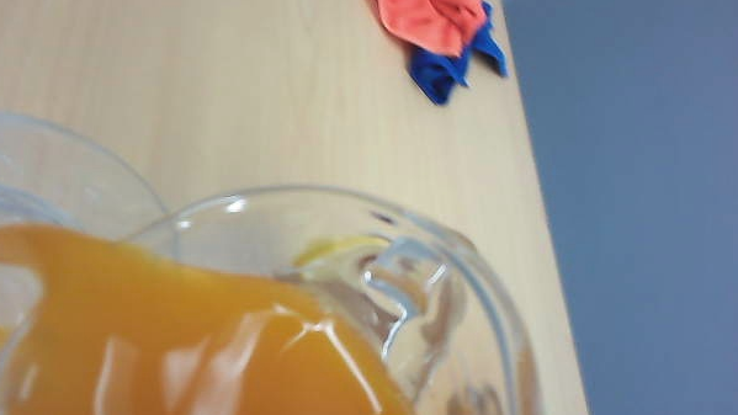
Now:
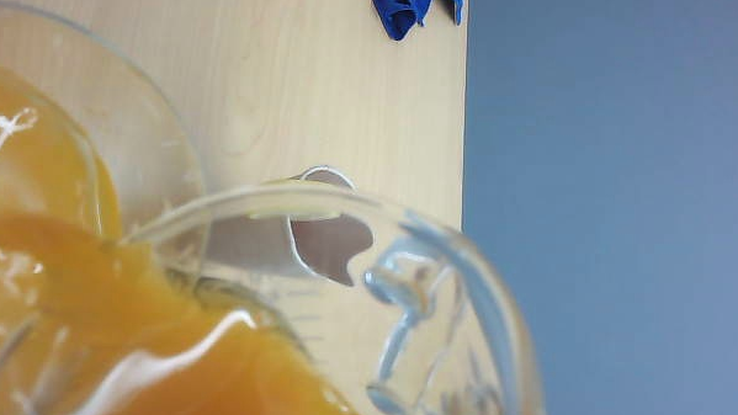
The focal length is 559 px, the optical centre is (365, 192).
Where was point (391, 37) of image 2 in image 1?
[436, 104]
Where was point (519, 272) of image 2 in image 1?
[655, 319]
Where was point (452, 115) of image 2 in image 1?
[520, 164]
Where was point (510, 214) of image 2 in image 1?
[628, 258]
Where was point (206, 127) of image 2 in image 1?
[267, 222]
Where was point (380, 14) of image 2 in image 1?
[420, 86]
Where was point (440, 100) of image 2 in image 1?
[503, 153]
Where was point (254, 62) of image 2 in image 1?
[304, 155]
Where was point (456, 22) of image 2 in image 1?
[503, 76]
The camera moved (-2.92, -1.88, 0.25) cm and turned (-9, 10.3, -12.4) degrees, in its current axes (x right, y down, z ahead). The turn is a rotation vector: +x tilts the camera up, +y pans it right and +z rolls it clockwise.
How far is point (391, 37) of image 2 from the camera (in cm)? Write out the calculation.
Same point in image 1: (436, 104)
Lens distortion: small
Without the rotation = (436, 104) rotated by (9, -10.3, 12.4) degrees = (364, 20)
Shift in x = 364 - 391 = -27 px
Pixels from centre = 364 - 365 = -1 px
Depth = (focal length × move right - pixels from centre × move ahead) / shift = (559 × (-2.92) - (-1) × 0.25) / (-27) = (-1632.28 - (-0.25)) / (-27) = -1632.03 / (-27) = 60.4 cm
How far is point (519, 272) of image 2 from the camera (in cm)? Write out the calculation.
Same point in image 1: (655, 319)
Lens distortion: small
Without the rotation = (655, 319) rotated by (9, -10.3, 12.4) degrees = (511, 267)
Shift in x = 511 - 519 = -8 px, too small to triangulate
Depth by eye ≈ 180.2 cm
